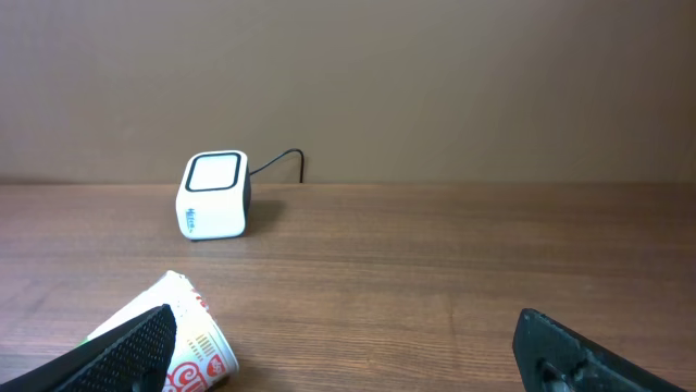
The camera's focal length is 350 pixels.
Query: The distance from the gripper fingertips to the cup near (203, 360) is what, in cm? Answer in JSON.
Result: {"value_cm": 19.2}
